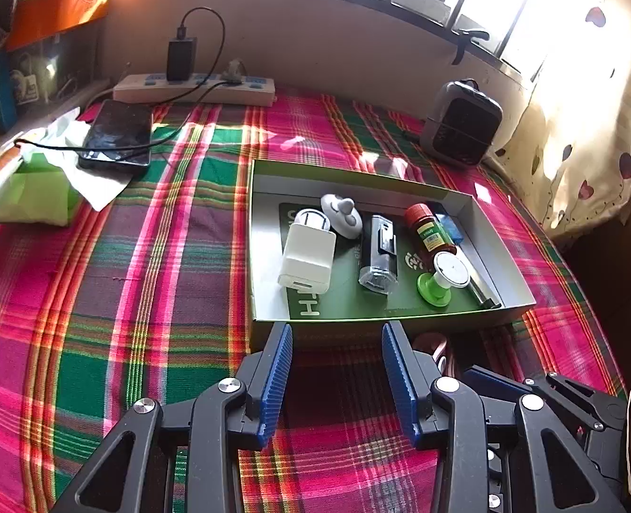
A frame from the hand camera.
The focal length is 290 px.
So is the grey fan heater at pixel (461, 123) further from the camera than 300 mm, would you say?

yes

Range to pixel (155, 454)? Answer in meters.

Estimated at 0.055 m.

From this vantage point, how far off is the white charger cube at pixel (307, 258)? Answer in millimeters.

It's 190 mm away.

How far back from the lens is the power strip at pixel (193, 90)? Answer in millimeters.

Somewhere near 341 mm.

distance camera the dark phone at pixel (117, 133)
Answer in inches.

It's roughly 9.3 in from the lens.

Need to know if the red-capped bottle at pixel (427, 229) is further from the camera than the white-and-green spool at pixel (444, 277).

yes

